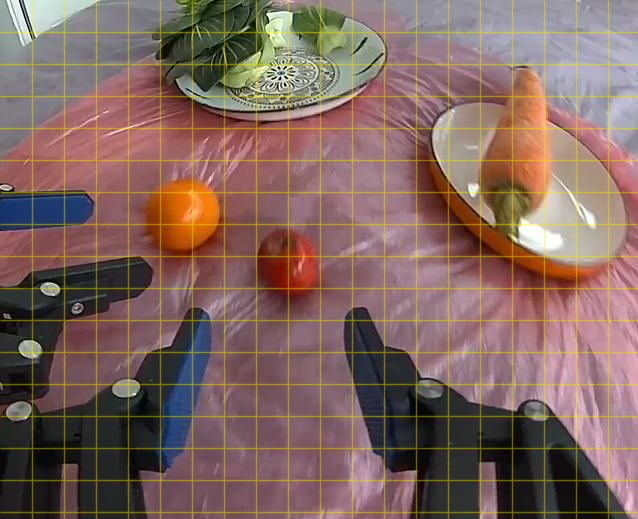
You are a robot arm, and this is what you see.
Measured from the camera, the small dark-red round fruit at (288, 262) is 174 mm away.
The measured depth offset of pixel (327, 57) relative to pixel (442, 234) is 114 mm.
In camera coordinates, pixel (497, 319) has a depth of 179 mm.
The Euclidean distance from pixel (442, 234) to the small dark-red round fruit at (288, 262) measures 101 mm.
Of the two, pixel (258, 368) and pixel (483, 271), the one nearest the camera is pixel (258, 368).
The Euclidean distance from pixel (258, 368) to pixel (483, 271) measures 134 mm.
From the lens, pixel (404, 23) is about 348 mm away.
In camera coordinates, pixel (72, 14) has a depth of 628 mm.
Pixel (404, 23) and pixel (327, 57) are 108 mm apart.
